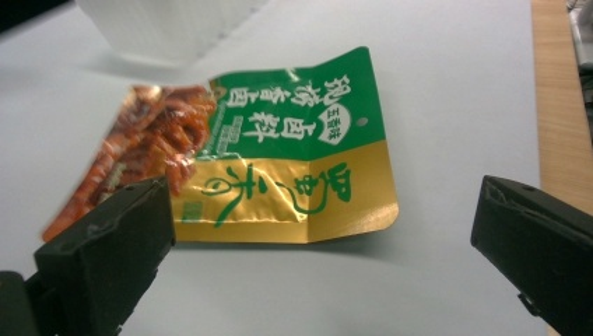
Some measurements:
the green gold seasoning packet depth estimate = 0.214m
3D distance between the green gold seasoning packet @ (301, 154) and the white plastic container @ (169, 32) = 0.205m
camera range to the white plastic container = 0.306m
